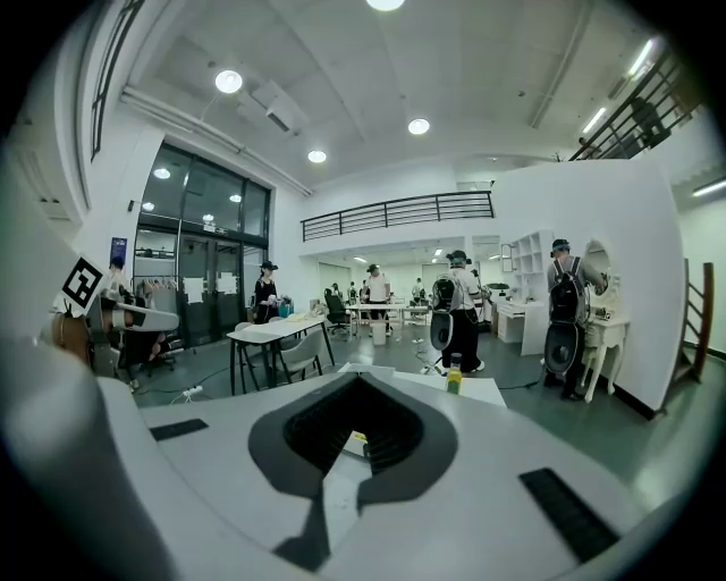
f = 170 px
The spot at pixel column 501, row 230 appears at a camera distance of 11.3 feet.
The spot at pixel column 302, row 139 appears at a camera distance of 13.5 feet.
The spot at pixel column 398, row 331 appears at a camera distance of 13.4 feet.
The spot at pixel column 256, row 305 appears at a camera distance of 7.4 feet.
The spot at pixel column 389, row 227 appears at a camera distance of 15.6 feet.
